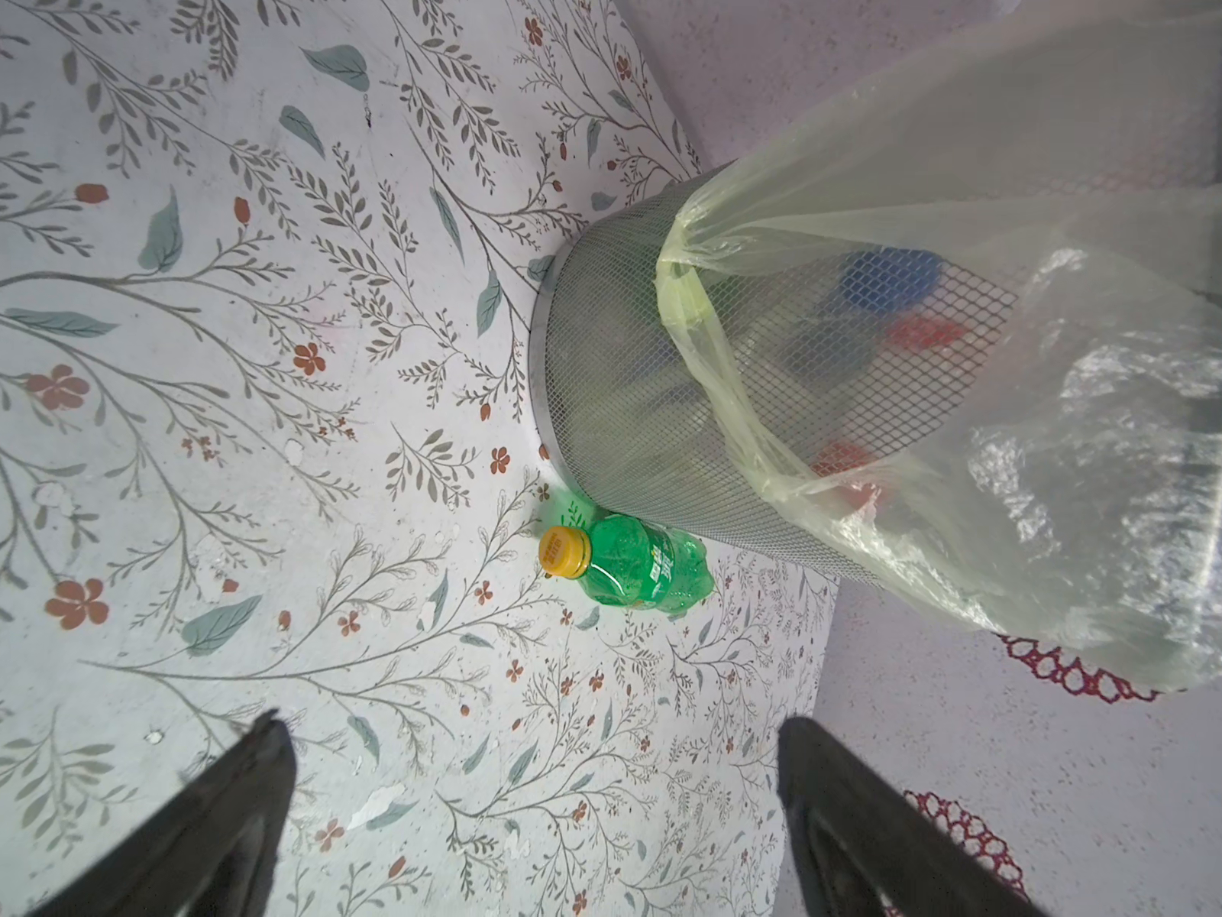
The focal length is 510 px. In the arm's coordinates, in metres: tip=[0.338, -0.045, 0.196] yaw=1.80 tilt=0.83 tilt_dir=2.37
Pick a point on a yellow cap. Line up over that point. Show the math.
Yellow cap: pixel (563, 545)
Spot straight below the gripper: (267, 552)
Offset right in the image ≈ 0.156 m
Offset up in the image ≈ -0.017 m
Image right, in the arm's axes = (cos(yaw), sin(yaw)) = (cos(1.80), sin(1.80)) = (-0.227, 0.974)
Image up, in the arm's axes = (-sin(yaw), cos(yaw)) = (-0.974, -0.227)
Move = offset right × image right + offset up × image up = 0.156 × (-0.227, 0.974) + (-0.017) × (-0.974, -0.227) = (-0.019, 0.156) m
Target = tip + move = (0.338, -0.045) + (-0.019, 0.156) = (0.319, 0.111) m
Length of the move = √((-0.019)² + 0.156²) = 0.157 m
Lined up before moving (within 0.02 m)? 0.157 ≥ 0.02, so no
